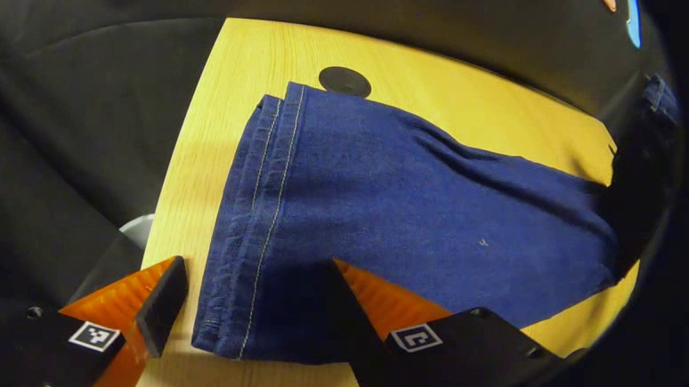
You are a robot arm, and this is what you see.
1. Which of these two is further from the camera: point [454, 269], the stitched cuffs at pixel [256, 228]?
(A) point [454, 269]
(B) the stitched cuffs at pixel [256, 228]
A
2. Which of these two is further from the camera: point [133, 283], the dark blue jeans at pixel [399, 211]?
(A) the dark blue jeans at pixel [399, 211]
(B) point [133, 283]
A
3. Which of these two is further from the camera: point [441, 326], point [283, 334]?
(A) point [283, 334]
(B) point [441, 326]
A
